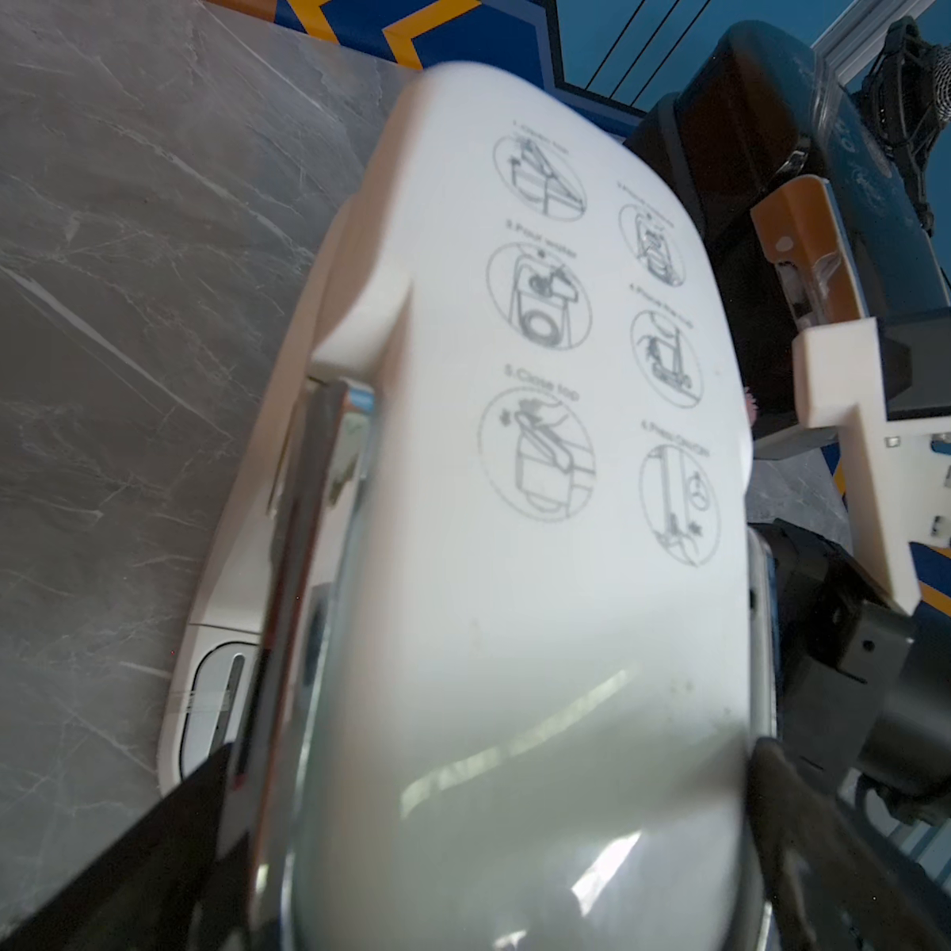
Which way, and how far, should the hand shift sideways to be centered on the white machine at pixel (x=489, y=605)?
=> left 2 mm
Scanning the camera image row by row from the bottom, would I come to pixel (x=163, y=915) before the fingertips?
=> yes
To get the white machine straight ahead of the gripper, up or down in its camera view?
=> up
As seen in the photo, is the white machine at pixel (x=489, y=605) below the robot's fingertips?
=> no
